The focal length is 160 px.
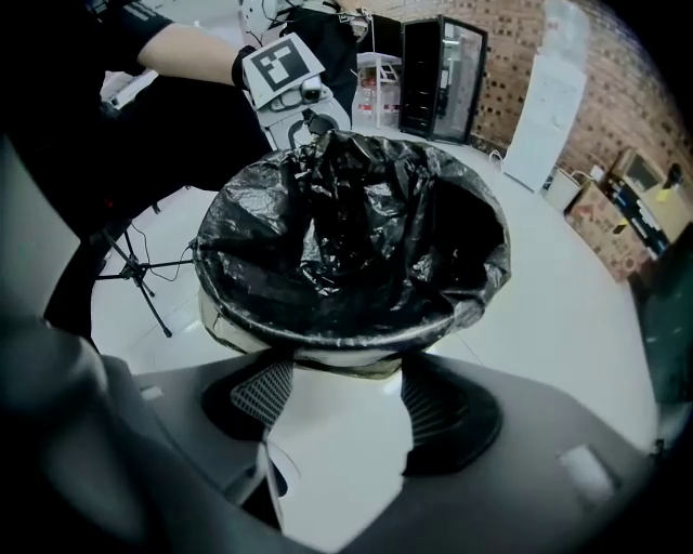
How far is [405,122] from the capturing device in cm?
115.8

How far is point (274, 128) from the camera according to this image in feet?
0.548

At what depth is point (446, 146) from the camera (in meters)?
1.004

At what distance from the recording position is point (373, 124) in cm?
136.2

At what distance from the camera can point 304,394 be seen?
11.30 inches

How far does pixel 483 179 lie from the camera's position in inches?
27.54

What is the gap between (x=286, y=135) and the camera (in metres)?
0.177
